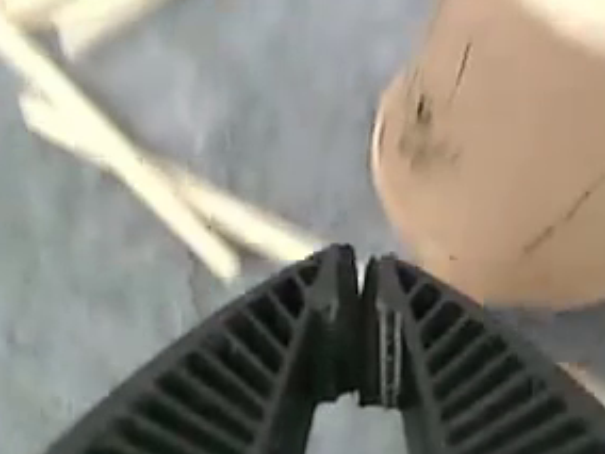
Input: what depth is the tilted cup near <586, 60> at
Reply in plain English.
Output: Estimated at 5.5 inches.
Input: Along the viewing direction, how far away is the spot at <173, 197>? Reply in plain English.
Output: 8.6 inches.
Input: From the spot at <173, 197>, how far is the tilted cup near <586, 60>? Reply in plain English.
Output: 4.2 inches or so.
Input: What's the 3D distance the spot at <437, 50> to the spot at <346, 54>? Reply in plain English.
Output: Just about 2.7 inches.
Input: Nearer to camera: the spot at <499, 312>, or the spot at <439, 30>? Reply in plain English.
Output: The spot at <439, 30>, by the look of it.
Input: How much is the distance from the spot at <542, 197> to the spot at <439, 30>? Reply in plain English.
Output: That's roughly 1.4 inches.
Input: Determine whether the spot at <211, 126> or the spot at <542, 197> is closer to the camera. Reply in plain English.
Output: The spot at <542, 197> is in front.
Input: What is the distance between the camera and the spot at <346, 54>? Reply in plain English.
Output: I'd say 9.3 inches.
